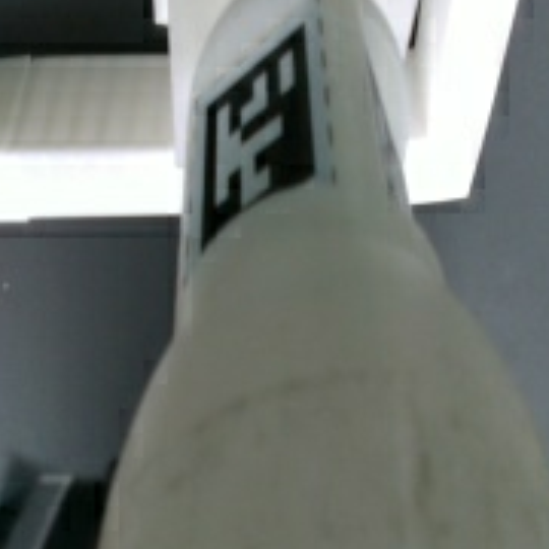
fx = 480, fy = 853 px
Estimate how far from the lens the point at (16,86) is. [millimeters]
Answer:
about 189 mm
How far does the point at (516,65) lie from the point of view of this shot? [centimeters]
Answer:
about 19.4 cm
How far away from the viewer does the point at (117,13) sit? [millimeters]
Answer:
about 186 mm
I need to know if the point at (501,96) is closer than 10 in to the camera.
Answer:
yes
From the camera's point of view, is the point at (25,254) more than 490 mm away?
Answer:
no
